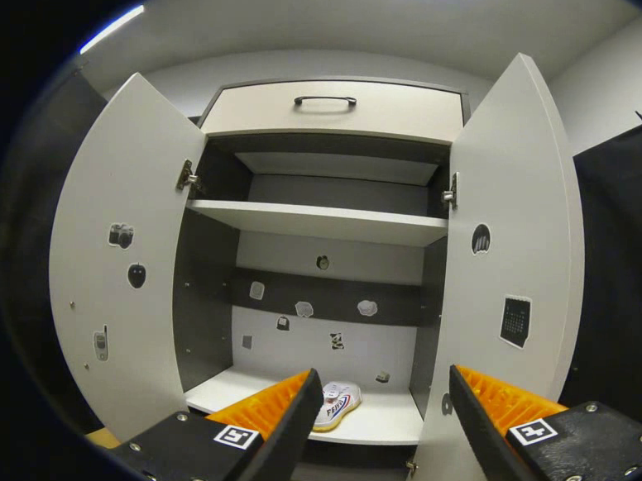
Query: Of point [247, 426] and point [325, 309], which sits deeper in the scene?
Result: point [325, 309]
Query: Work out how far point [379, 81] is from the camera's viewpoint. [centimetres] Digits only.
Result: 43
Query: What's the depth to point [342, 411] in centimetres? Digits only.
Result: 42
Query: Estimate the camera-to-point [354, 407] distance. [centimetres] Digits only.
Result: 46
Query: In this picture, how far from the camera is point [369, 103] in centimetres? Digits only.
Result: 42
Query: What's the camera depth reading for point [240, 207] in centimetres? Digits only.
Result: 43
